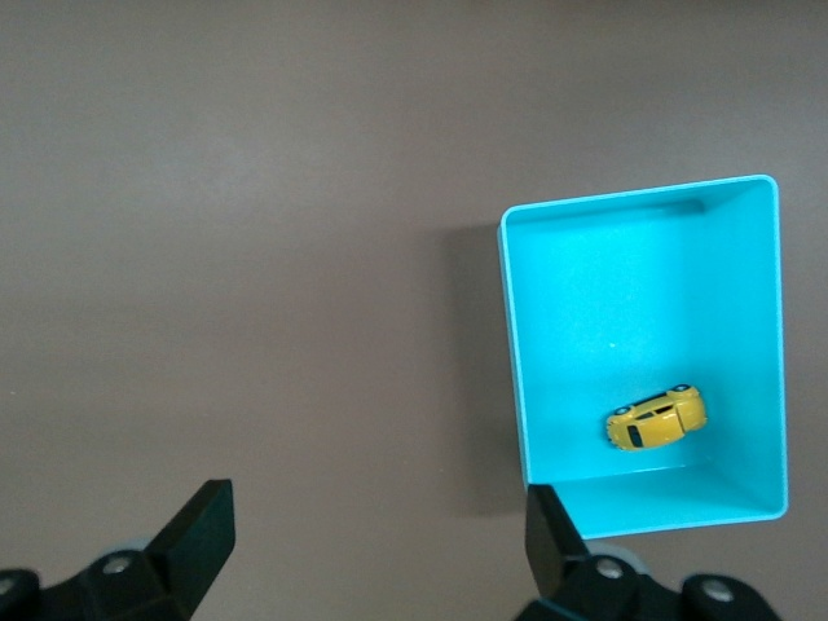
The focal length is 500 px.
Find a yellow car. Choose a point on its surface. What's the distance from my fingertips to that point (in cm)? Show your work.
Where the fingertips would meet: at (384, 494), depth ≈ 16.4 cm
Yellow car: at (656, 421), depth ≈ 52.4 cm
Forward = object depth − fingertip depth = 52.4 − 16.4 = 36.0 cm
Right of the fingertips ≈ 26.3 cm
Down from the fingertips ≈ 5.5 cm
Distance = √(forward² + right² + down²) = √(36.0² + 26.3² + 5.5²) = 44.9 cm
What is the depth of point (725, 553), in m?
0.577
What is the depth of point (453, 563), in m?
0.587
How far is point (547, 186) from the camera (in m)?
0.533
